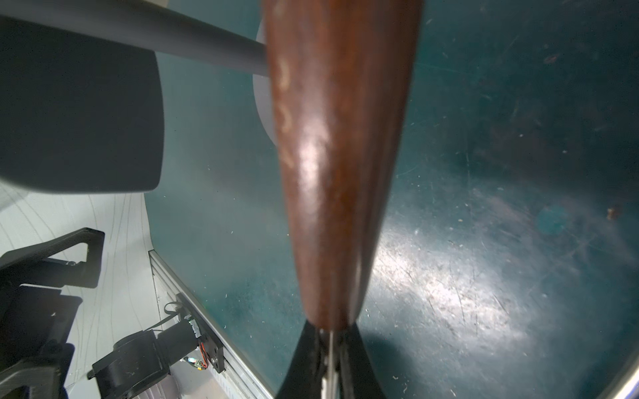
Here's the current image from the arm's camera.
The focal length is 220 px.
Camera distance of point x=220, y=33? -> It's 12.7 cm away.
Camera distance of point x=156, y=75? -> It's 14.1 cm away.
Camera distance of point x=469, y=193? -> It's 13.4 cm away.
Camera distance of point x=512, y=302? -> It's 12.9 cm away.
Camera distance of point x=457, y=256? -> It's 14.3 cm away.
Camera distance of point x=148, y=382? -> It's 37.5 cm away.
